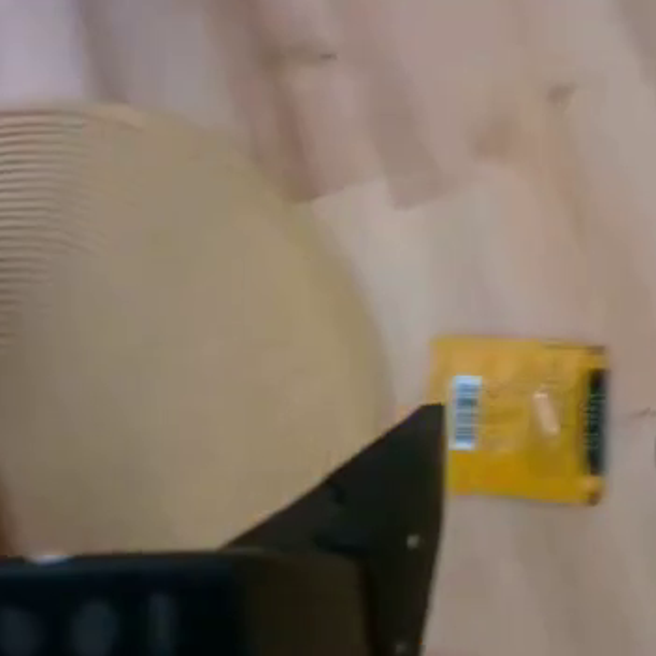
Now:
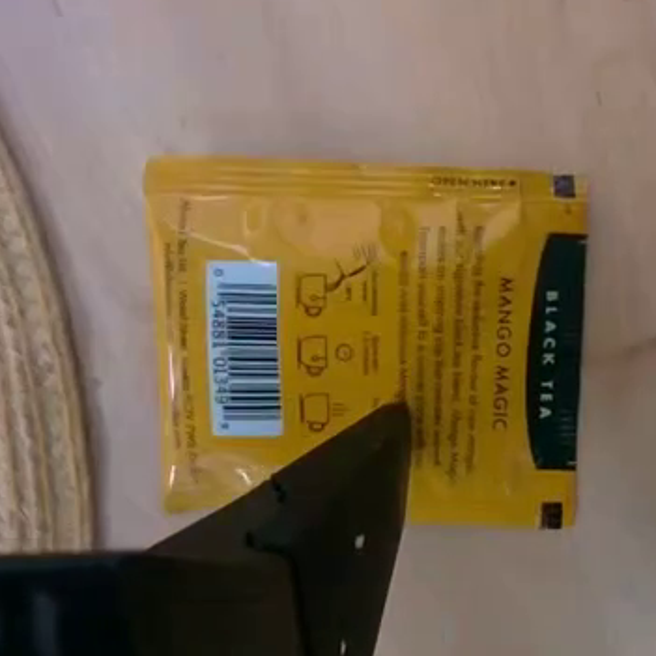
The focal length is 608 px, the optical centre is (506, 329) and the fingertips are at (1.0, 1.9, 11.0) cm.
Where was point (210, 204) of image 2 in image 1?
[458, 352]
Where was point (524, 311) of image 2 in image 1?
[579, 401]
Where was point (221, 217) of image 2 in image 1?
[461, 358]
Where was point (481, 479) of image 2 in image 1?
[558, 479]
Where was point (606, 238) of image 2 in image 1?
[618, 371]
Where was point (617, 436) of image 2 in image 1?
[623, 459]
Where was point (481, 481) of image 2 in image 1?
[558, 480]
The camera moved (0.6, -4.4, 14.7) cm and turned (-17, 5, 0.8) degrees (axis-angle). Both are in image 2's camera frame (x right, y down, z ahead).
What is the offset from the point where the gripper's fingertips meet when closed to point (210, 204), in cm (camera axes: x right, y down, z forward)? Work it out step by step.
Match in image 1: (458, 352)
Lens distortion: small
Without the rotation = (458, 352) rotated by (17, -5, -0.8) degrees = (400, 168)
Shift in x = 400 - 210 = 190 px
Pixels from centre = 400 - 506 = -106 px
Depth = (focal length * move right - pixels from centre * move ahead) / shift = (608 * 0.6 - (-106) * 14.7) / 190 = (364.8 - (-1558.2)) / 190 = 1923 / 190 = 10.1 cm
Right of the camera = (x - centre x) * depth / focal length = (210 - 506) * 10.1 / 608 = -4.9 cm
Down from the camera = (y - centre y) * depth / focal length = (204 - 329) * 10.1 / 608 = -2.1 cm
From the fingertips = (right, down, depth) - fingertips = (-4.9, -2.1, 10.1) - (1.0, 1.9, 11.0) = (-5.9, -4.0, -0.9) cm
Between the fingers? no
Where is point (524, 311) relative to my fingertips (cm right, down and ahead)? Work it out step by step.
Match in image 1: (579, 401)
Lens distortion: small
Without the rotation = (579, 401) rotated by (17, -5, -0.8) degrees = (525, 218)
Shift in y = 218 - 311 = -93 px
Pixels from centre = 218 - 329 = -111 px
Depth = (focal length * move down - pixels from centre * move ahead) / shift = (608 * (-4.4) - (-111) * 14.7) / (-93) = (-2675.2 - (-1631.7)) / (-93) = -1043.5 / (-93) = 11.2 cm
Right of the camera = (x - centre x) * depth / focal length = (524 - 506) * 11.2 / 608 = 0.3 cm
Down from the camera = (y - centre y) * depth / focal length = (311 - 329) * 11.2 / 608 = -0.3 cm
From the fingertips = (right, down, depth) - fingertips = (0.3, -0.3, 11.2) - (1.0, 1.9, 11.0) = (-0.7, -2.2, 0.2) cm
Between the fingers? no
